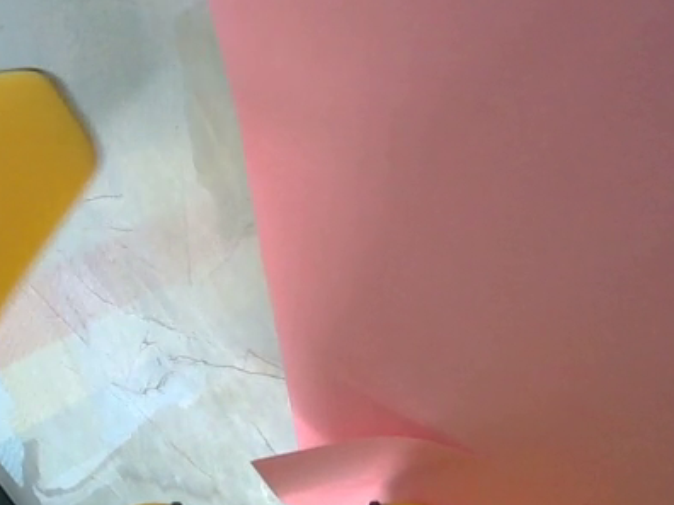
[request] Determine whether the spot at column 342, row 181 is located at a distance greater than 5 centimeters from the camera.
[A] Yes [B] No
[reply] [A] Yes
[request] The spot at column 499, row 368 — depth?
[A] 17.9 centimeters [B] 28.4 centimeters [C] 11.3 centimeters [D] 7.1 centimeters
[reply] [D] 7.1 centimeters
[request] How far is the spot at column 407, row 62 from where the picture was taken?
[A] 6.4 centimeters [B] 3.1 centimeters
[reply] [A] 6.4 centimeters
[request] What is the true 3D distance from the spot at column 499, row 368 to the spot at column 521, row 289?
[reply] 1.0 centimeters
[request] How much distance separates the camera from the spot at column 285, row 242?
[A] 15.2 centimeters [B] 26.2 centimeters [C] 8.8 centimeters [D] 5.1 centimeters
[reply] [C] 8.8 centimeters
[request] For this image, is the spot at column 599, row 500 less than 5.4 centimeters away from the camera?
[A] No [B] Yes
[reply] [A] No
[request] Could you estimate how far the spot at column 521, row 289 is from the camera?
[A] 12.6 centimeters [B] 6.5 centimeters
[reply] [B] 6.5 centimeters
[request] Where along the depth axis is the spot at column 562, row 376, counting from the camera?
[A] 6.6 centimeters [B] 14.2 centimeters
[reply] [A] 6.6 centimeters
